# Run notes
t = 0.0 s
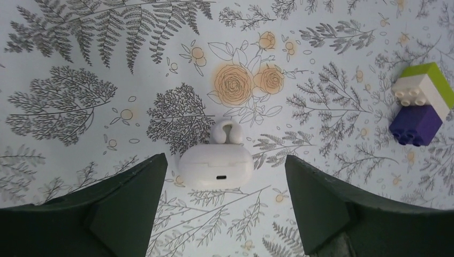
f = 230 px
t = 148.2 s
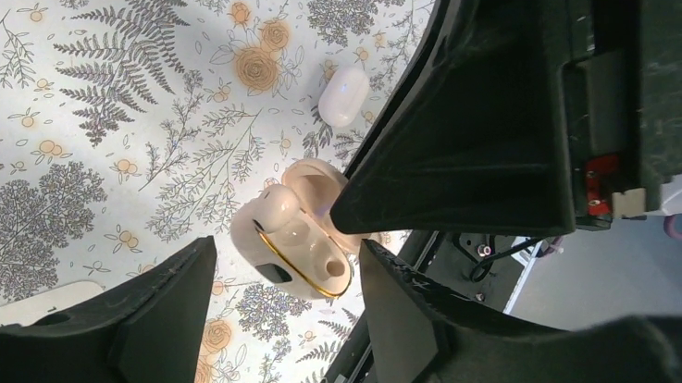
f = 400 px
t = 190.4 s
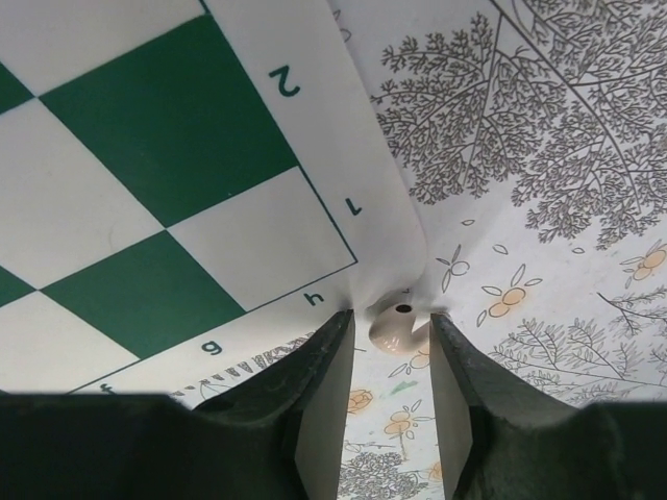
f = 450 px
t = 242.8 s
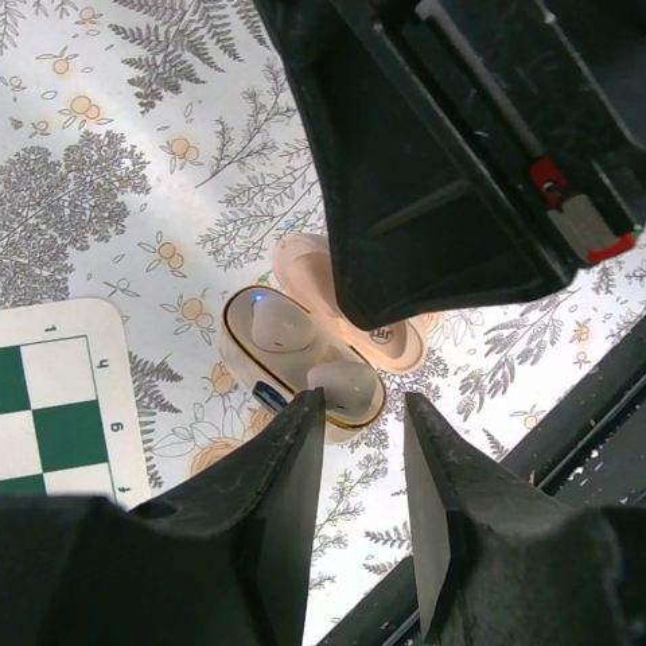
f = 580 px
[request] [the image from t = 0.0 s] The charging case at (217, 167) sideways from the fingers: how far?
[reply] 0.7 cm left
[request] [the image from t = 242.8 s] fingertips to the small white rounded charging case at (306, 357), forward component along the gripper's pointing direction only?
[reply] 1.5 cm
